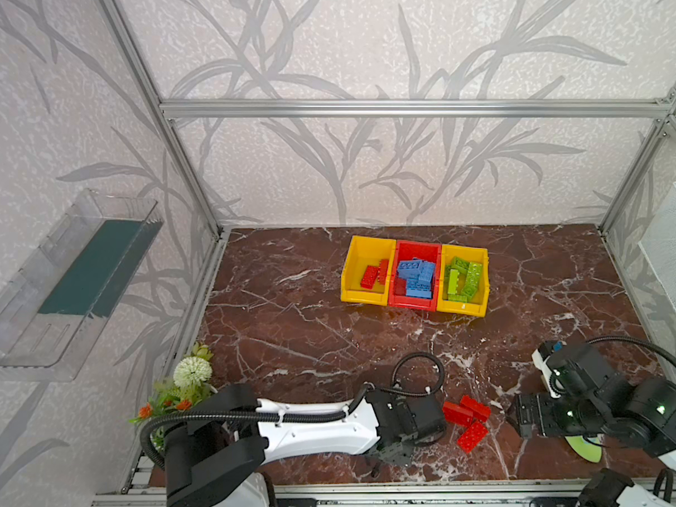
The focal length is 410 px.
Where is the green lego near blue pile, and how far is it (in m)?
(473, 274), 1.090 m
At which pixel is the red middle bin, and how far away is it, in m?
(407, 249), 1.076 m
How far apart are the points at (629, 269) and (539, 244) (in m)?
0.26
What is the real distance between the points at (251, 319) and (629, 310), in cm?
96.2
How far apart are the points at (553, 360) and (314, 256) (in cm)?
75.7
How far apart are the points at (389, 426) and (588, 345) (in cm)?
29.4
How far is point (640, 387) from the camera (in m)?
0.52
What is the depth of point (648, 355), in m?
0.97
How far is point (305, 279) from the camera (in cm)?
111.4
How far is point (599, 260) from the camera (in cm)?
115.9
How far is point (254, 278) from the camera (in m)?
1.12
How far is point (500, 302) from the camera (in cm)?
106.5
